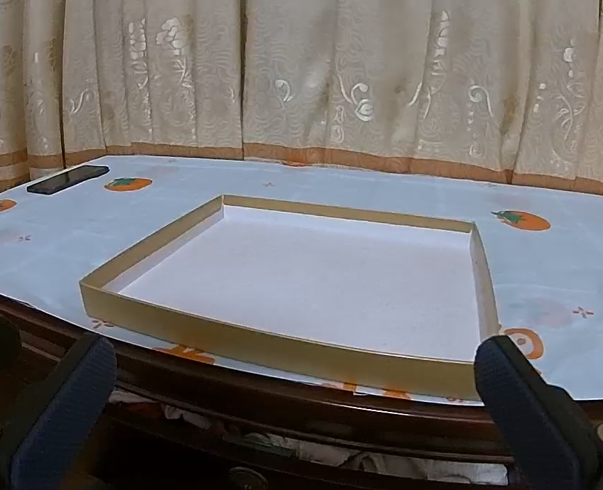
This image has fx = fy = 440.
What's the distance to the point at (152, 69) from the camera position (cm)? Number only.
79.5
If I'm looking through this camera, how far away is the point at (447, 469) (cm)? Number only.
27.0
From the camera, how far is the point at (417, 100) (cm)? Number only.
72.9
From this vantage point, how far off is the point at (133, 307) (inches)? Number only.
11.8
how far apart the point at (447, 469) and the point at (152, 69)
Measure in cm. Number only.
83.9
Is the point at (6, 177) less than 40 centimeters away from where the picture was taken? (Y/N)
N
